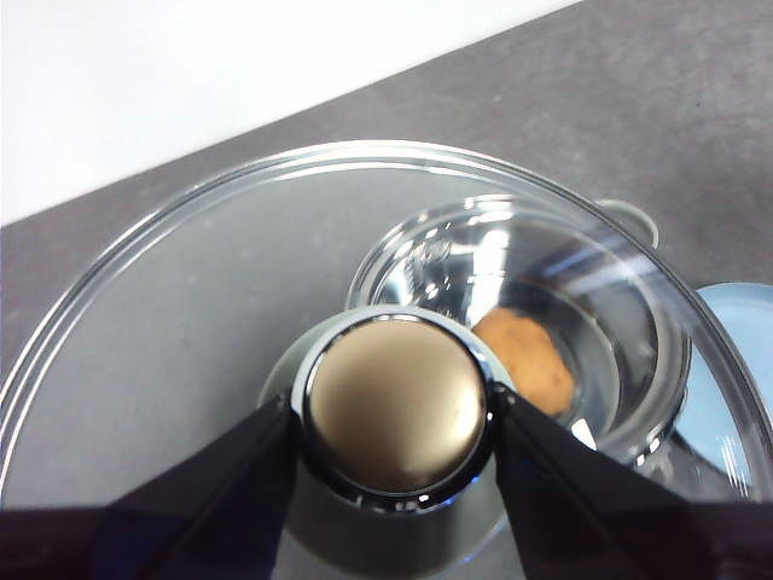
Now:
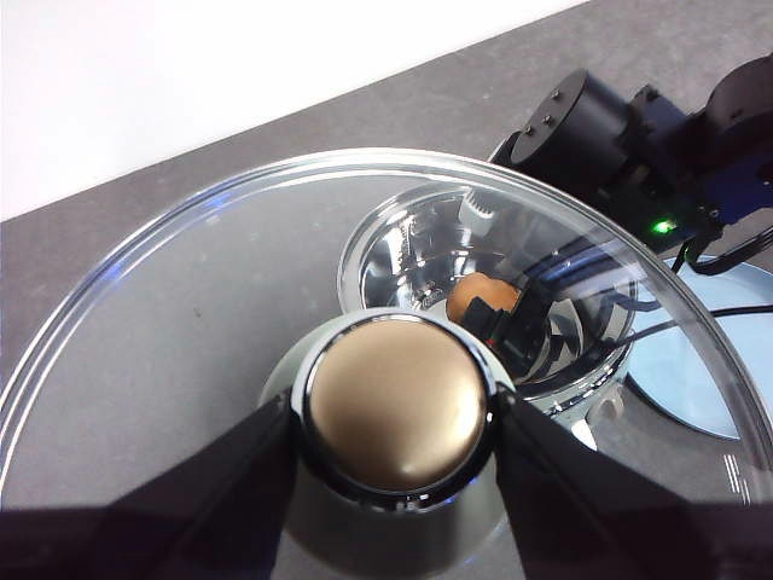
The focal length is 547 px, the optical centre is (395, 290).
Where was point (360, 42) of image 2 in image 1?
[361, 39]
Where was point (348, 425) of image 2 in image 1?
moved
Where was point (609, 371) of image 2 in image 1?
[660, 434]
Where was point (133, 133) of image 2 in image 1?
[113, 141]
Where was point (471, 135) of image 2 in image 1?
[483, 142]
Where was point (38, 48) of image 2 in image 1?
[4, 52]
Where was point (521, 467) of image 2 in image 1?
on the gripper
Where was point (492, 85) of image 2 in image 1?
[503, 85]
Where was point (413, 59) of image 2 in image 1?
[418, 57]
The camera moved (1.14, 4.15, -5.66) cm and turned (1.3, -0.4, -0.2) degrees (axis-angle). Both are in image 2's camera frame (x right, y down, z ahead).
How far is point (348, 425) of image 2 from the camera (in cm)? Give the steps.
In image 1: it moved, so can't triangulate
Estimated depth: about 10.8 cm
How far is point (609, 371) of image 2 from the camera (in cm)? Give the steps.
In image 1: (660, 434)
Lens distortion: small
Corrected for the turn = (660, 434) rotated by (-1.3, 0.4, 0.2) degrees = (666, 449)
Parallax in y = 449 - 371 = 78 px
Pixels from centre = 449 - 290 = 159 px
Depth = (focal length * move down - pixels from centre * move ahead) / parallax = (547 * 4.15 - 159 * (-5.66)) / 78 = (2270.05 - (-899.94)) / 78 = 3169.99 / 78 = 40.6 cm
